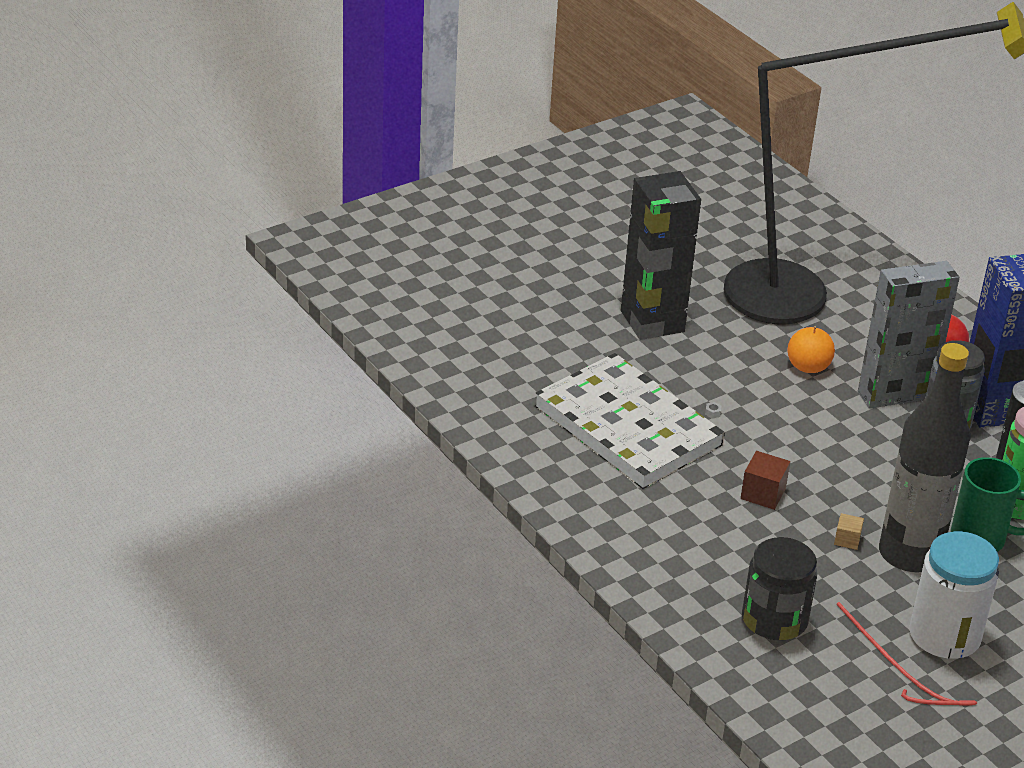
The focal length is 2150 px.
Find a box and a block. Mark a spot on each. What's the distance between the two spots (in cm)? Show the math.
Box: at (660, 254), depth: about 280.1 cm
Block: at (765, 480), depth: about 260.4 cm
Difference in the image plane: about 30.7 cm
Depth difference = 280.1 - 260.4 = 19.7 cm
Distance = sqrt(difference in the image plane^2 + depth difference^2) = sqrt(30.7^2 + 19.7^2) = 36.5 cm
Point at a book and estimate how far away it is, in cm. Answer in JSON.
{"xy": [629, 420], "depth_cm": 271.1}
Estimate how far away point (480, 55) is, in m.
5.095
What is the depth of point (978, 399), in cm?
276.3
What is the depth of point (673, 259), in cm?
281.4
